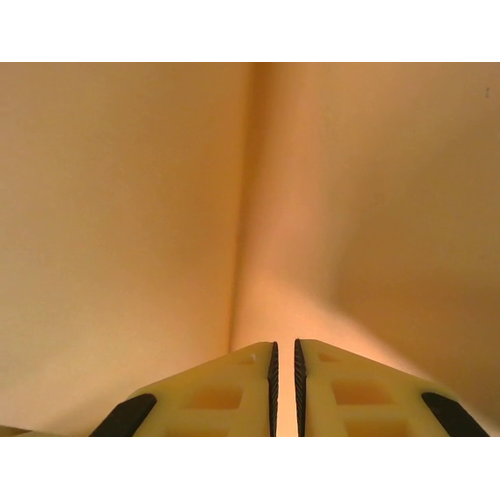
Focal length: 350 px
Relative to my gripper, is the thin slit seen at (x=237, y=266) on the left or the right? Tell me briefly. Left, I think.
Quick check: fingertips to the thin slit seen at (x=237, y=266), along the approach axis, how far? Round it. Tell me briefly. Roughly 5 centimetres.
